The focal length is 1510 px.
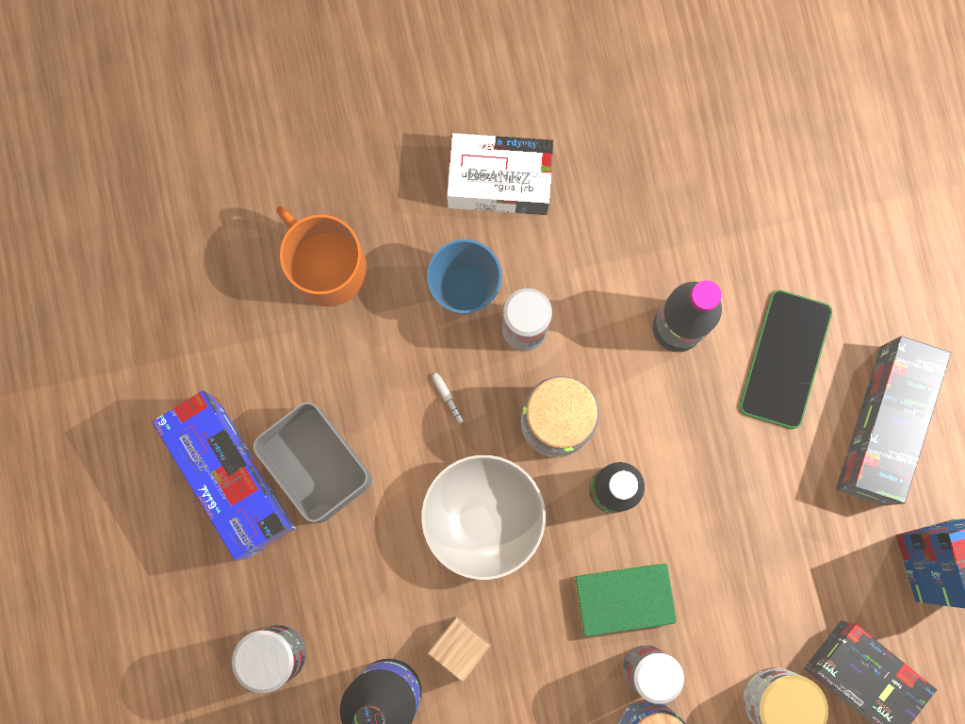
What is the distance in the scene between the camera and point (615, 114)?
180.2cm

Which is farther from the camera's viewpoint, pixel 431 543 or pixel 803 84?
pixel 803 84

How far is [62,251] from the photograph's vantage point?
1783 millimetres

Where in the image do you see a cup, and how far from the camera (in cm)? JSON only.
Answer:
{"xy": [464, 276], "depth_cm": 177.4}

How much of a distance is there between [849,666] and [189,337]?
2.752 ft

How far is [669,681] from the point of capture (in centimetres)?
159.0

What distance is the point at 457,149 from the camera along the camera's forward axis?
5.677 ft

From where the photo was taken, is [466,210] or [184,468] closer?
[184,468]

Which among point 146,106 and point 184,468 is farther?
point 146,106

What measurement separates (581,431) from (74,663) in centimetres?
64.3

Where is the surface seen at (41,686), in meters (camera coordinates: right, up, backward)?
(-0.504, -0.371, -1.722)

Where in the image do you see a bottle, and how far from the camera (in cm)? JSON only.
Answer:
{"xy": [616, 487], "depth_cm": 160.2}

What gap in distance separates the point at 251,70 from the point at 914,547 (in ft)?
3.12

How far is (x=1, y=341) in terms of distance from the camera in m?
1.77

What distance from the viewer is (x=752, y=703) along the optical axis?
5.431ft

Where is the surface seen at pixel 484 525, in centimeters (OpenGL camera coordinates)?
(0.3, -18.9, -173.9)

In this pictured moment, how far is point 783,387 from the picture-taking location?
175.4 cm

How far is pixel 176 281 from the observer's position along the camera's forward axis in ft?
5.83

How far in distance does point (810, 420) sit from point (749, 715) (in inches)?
13.57
